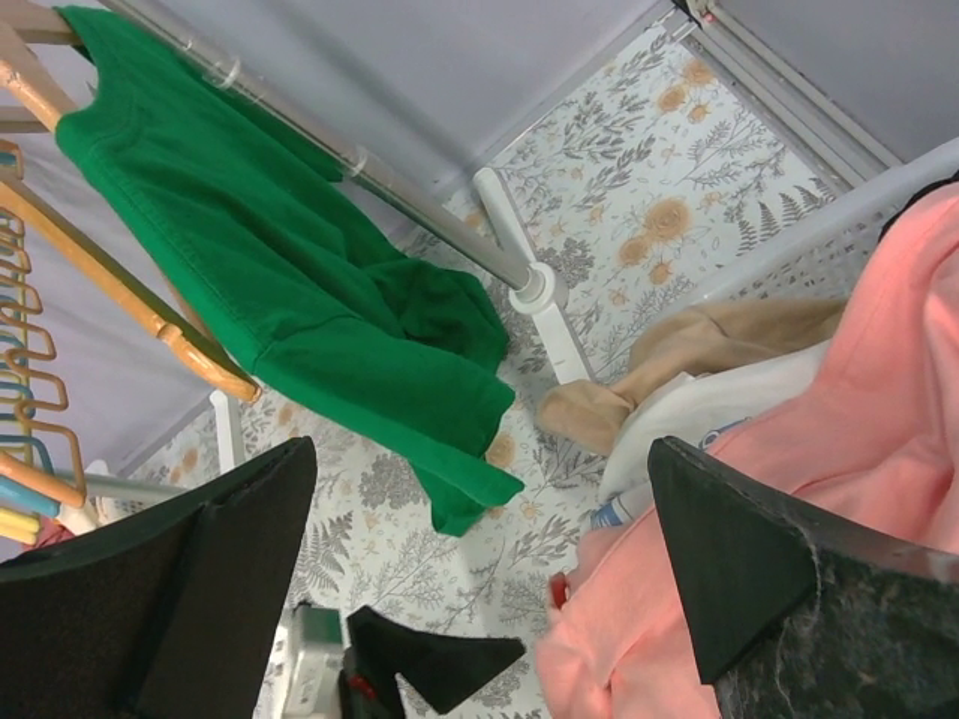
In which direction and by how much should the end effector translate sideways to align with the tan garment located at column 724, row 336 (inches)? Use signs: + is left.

-6.2

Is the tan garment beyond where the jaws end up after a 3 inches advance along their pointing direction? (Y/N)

Y

